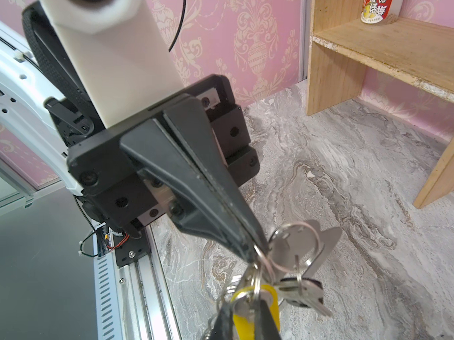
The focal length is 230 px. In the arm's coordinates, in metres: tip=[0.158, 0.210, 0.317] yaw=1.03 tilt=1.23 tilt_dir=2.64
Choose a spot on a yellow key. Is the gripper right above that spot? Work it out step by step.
Yellow key: pixel (244, 314)
Spot straight below the gripper: (240, 313)
Gap right in the image: about 0.002 m
Gap up in the image: about -0.002 m
Image right, in the arm's axes = (cos(yaw), sin(yaw)) = (cos(1.03), sin(1.03)) = (0.515, 0.857)
Image up, in the arm's axes = (-sin(yaw), cos(yaw)) = (-0.857, 0.515)
Move = gap right * image right + gap up * image up = 0.002 * (0.515, 0.857) + (-0.002) * (-0.857, 0.515) = (0.003, 0.001) m
New position = tip + move = (0.158, 0.210) + (0.003, 0.001) = (0.161, 0.211) m
Length of the move = sqrt(0.003^2 + 0.001^2) = 0.003 m
Lined up (within 0.02 m)? 0.003 < 0.02, so yes
